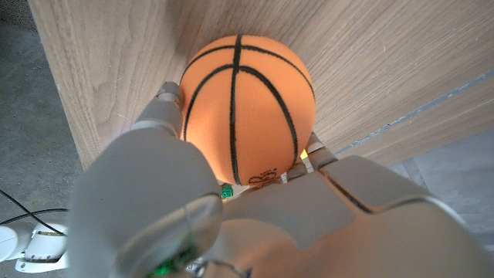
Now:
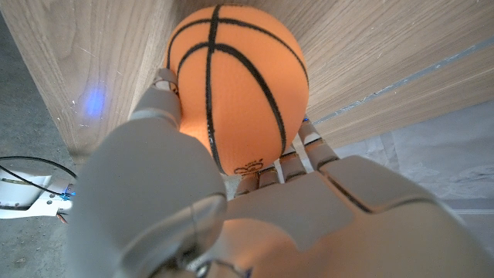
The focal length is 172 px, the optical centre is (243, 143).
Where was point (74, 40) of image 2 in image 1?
[113, 109]
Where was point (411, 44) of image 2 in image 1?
[417, 80]
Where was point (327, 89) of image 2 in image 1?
[340, 125]
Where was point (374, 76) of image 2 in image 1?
[386, 109]
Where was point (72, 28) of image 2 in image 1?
[113, 100]
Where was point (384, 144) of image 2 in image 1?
[408, 172]
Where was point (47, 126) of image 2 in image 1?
[74, 174]
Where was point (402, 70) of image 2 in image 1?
[414, 102]
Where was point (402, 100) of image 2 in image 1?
[419, 128]
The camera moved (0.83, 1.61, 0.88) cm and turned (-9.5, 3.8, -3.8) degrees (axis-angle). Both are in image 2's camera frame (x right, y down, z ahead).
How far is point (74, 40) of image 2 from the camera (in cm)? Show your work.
In image 1: (113, 109)
Lens distortion: small, but non-square pixels can throw off triangulation
Estimated depth ≈ 17.8 cm
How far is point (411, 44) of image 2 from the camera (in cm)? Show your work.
In image 1: (417, 80)
Lens distortion: small, but non-square pixels can throw off triangulation
Estimated depth ≈ 21.7 cm
